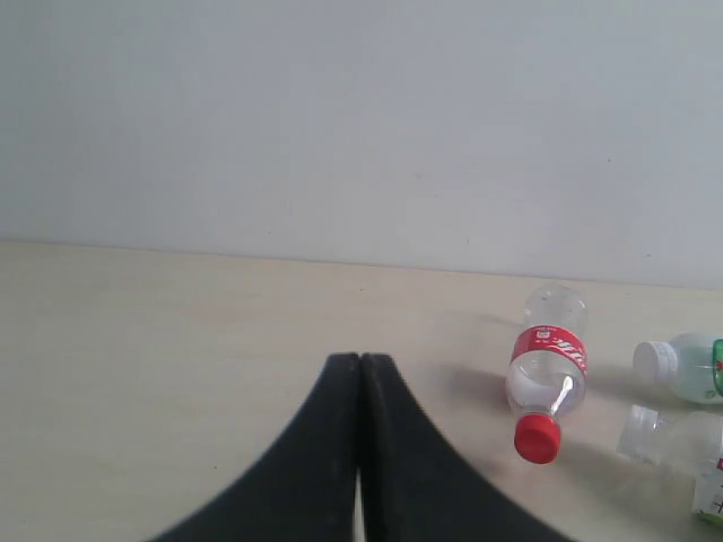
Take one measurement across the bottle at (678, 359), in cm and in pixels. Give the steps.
Real size ≈ 5.3 cm
Edge pixels: (678, 335), (678, 395)
Size in pixels = 395 - 335 = 60 px
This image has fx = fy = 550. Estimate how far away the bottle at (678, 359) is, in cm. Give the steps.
Distance from the camera = focal length × real size / size in pixels = 550 × 5.3 / 60 = 48.6 cm
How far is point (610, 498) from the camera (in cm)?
39.8
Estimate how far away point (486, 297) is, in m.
0.67
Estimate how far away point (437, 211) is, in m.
0.70
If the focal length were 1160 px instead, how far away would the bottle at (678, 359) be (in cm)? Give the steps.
Distance from the camera = focal length × real size / size in pixels = 1160 × 5.3 / 60 = 102.5 cm
